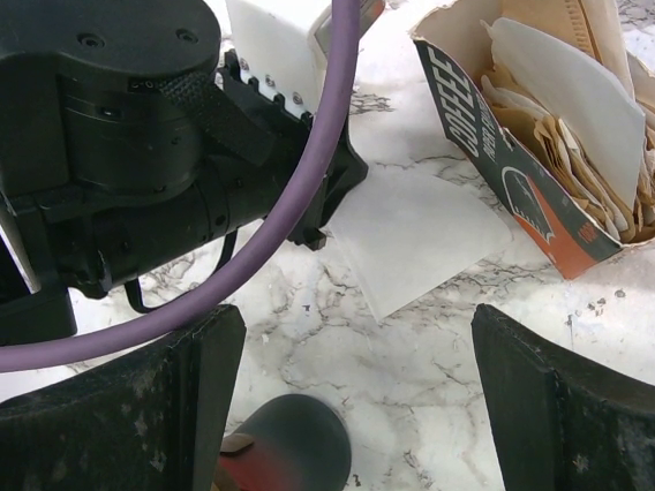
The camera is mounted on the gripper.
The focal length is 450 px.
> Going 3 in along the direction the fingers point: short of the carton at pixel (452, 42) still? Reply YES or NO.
YES
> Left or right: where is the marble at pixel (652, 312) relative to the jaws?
right
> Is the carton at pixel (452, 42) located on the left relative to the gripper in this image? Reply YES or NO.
NO
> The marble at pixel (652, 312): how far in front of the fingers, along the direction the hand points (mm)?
74 mm
